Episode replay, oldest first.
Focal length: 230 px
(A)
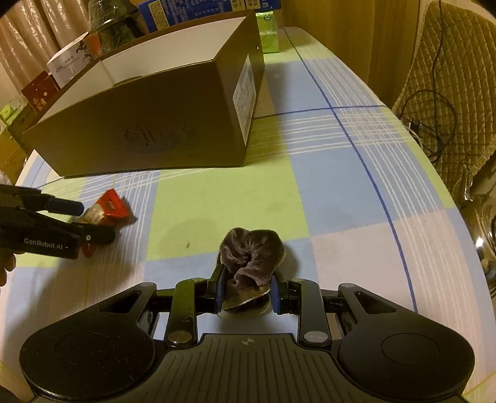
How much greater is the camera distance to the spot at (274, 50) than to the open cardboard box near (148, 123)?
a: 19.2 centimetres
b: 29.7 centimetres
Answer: a
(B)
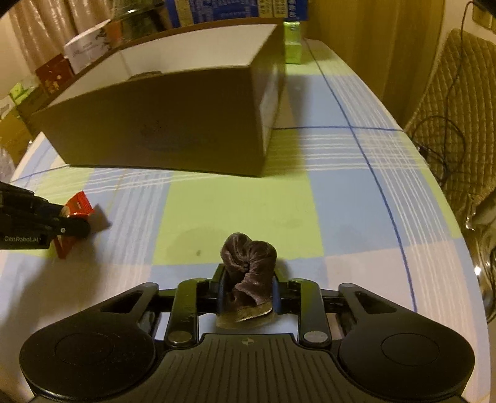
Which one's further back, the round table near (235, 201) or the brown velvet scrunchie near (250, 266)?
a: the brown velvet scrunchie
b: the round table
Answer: b
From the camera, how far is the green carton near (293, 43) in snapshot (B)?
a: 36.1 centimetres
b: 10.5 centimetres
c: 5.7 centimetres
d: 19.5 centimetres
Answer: a
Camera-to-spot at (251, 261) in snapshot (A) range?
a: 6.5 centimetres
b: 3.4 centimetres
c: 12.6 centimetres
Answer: c
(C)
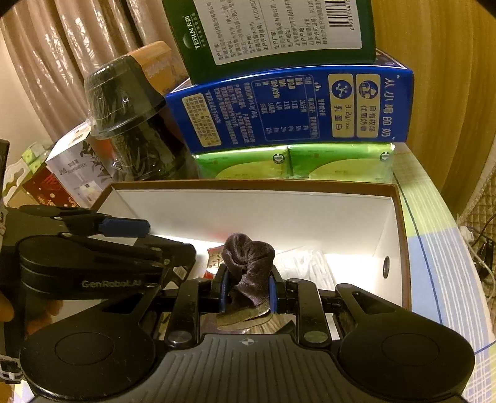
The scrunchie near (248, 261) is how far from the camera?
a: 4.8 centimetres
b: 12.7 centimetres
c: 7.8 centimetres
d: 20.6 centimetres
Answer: b
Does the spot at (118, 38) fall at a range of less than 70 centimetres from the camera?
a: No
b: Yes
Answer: a
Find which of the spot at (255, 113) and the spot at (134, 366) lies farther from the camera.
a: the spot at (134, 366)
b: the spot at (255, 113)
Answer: b
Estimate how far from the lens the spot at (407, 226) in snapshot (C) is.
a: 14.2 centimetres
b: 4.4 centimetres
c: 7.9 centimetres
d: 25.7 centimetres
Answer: d
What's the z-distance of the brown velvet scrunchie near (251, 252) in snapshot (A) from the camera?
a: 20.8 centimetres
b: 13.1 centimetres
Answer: b
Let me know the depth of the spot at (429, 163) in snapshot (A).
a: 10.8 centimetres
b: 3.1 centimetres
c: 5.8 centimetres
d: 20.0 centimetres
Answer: d
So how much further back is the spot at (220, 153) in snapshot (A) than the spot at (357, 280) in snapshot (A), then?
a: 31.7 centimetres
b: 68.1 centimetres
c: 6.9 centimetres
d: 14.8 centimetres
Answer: c
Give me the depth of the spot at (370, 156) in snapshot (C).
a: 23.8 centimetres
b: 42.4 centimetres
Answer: a
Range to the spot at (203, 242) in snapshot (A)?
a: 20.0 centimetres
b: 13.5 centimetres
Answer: a
